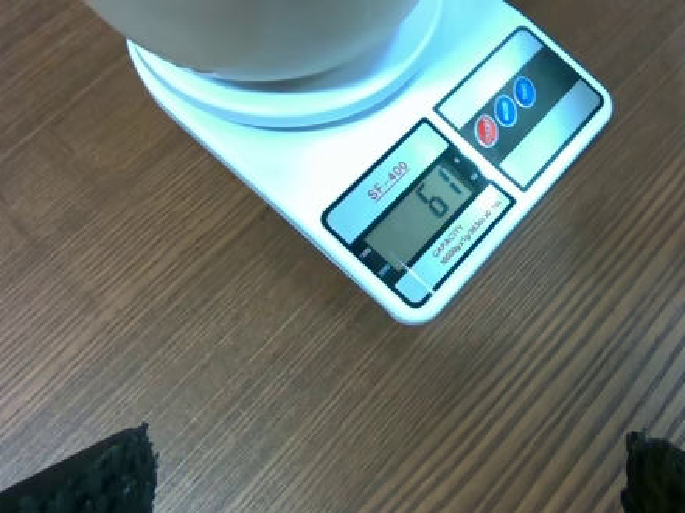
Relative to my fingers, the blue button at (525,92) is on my right.
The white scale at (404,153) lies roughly 15cm from the fingertips.
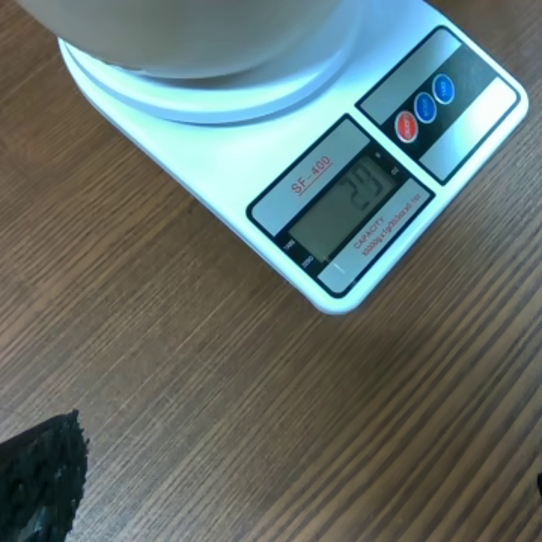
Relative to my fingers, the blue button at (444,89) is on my right.
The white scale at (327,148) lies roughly 15cm from the fingertips.
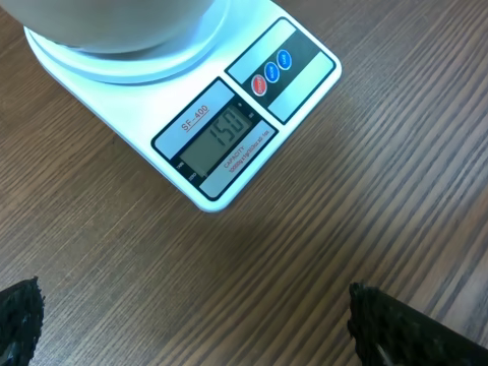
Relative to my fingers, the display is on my right.
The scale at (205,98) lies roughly 15cm from the fingertips.
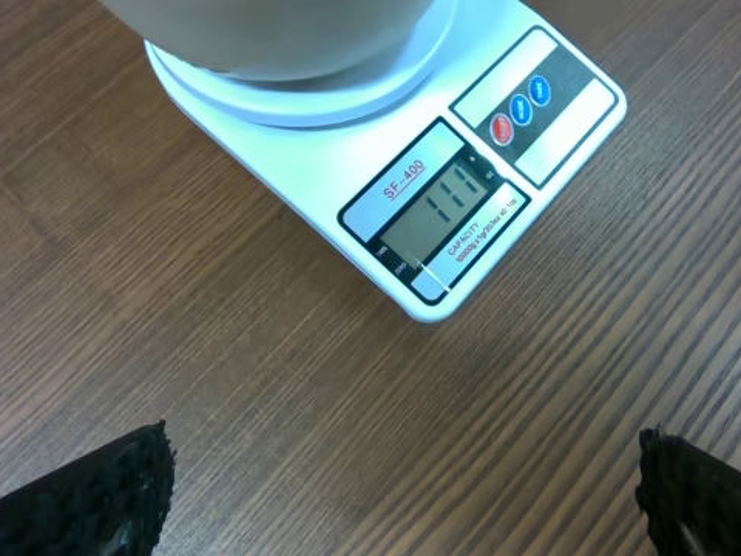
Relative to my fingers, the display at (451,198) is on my right.
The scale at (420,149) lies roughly 15cm from the fingertips.
